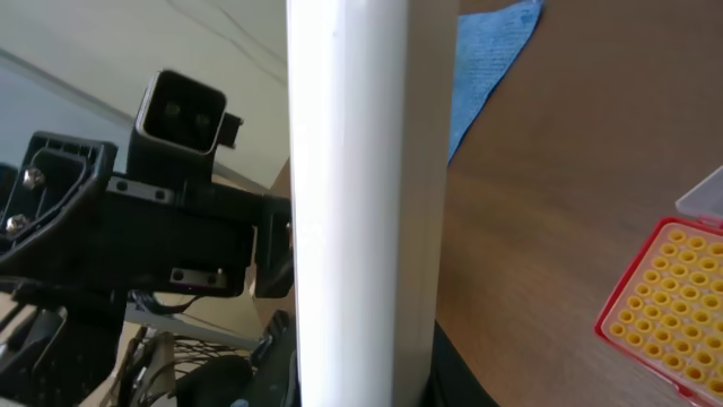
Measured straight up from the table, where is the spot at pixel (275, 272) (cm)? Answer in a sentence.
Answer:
The spot at pixel (275, 272) is 21 cm above the table.
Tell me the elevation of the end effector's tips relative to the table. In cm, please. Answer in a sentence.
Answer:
To bring its tips level with the table, the hand must descend 25 cm.
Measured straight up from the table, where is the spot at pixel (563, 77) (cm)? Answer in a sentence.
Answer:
Measured up from the table, the spot at pixel (563, 77) is at 0 cm.
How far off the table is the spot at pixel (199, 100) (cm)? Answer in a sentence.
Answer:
Relative to the table, the height of the spot at pixel (199, 100) is 29 cm.
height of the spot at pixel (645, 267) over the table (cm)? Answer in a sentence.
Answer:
Relative to the table, the height of the spot at pixel (645, 267) is 6 cm.
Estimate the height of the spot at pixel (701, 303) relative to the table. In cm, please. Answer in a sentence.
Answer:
Relative to the table, the height of the spot at pixel (701, 303) is 5 cm.
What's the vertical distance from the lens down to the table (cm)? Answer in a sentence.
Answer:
The camera is 31 cm above the table.
